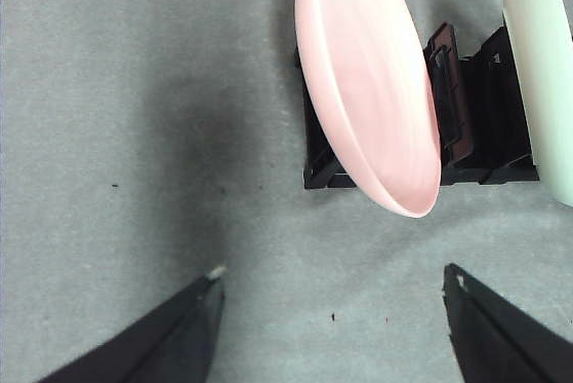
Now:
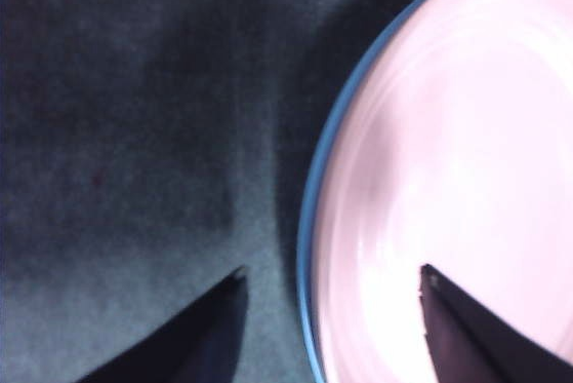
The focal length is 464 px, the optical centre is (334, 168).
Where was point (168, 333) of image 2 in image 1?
on the gripper
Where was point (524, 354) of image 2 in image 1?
on the gripper
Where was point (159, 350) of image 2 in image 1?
on the gripper
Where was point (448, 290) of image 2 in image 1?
on the gripper
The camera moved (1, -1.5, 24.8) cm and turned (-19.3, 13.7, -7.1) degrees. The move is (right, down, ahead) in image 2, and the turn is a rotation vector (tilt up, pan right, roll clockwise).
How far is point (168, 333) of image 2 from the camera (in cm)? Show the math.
Match in image 1: it moves with the camera, so can't triangulate
Estimated depth ≈ 8.9 cm
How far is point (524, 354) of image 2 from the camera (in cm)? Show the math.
Match in image 1: it moves with the camera, so can't triangulate
Estimated depth ≈ 7.9 cm
